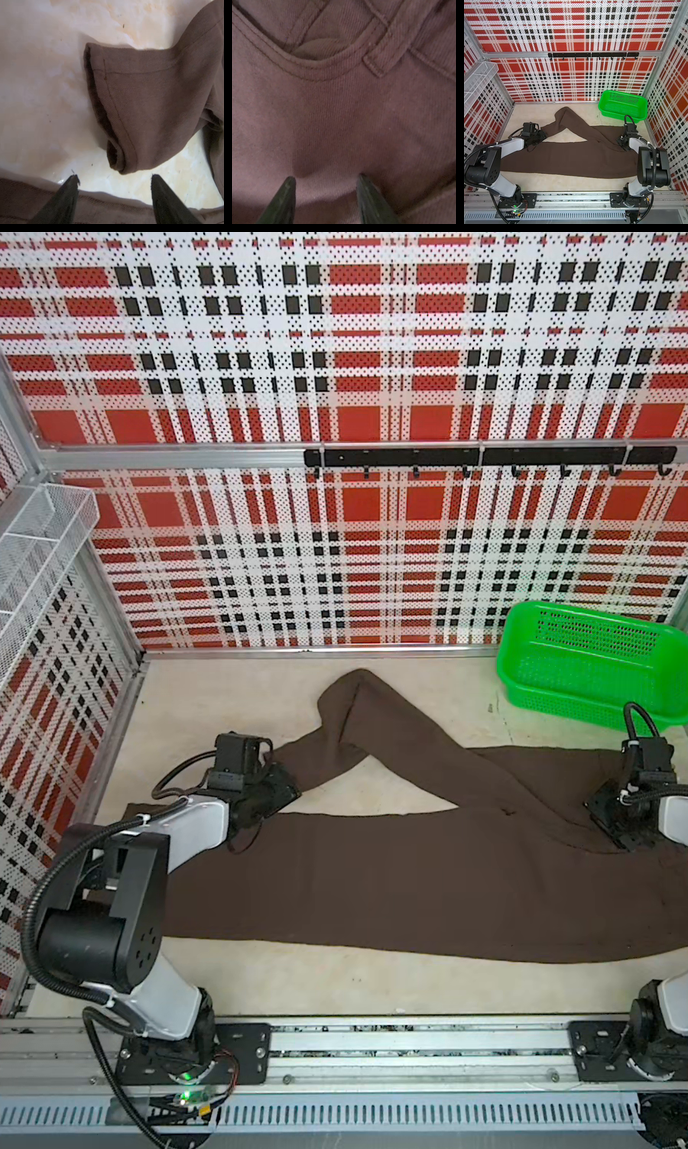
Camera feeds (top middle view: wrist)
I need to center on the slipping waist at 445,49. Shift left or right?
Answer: Right
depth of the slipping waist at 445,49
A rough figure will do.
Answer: Approx. 8 centimeters
